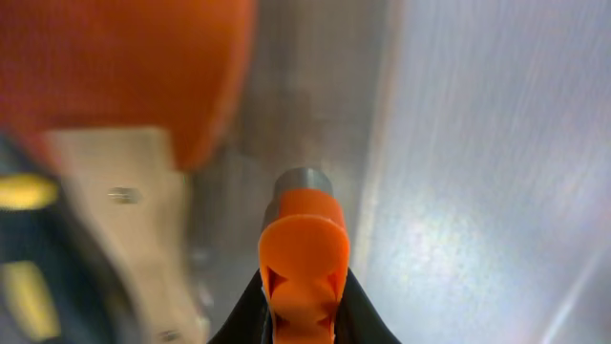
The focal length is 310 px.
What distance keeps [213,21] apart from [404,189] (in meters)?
0.10

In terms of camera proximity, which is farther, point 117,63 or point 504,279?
point 504,279

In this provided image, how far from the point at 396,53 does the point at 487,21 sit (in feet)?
0.12

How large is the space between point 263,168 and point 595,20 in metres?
0.14

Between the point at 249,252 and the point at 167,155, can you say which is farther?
the point at 249,252

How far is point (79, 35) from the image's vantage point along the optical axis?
3.64 inches

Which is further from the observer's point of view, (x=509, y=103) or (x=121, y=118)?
(x=509, y=103)

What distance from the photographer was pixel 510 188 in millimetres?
154

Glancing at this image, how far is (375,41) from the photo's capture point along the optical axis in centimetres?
11.4

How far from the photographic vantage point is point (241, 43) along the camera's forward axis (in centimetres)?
10.5

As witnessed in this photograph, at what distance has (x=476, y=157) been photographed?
0.468 feet

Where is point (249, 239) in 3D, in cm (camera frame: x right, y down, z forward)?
(-2.7, 3.2, 14.8)

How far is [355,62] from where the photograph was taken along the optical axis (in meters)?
0.12

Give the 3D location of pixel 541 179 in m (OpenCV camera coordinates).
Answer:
(0.118, 0.003, 0.154)

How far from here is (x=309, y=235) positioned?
6.6cm

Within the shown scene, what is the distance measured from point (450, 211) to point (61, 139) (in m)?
0.17

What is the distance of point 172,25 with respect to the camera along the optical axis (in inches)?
3.76

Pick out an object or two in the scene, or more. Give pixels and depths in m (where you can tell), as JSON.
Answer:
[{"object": "scraper", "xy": [134, 86], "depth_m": 0.100}, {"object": "yellow-and-black screwdriver", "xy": [19, 238]}]
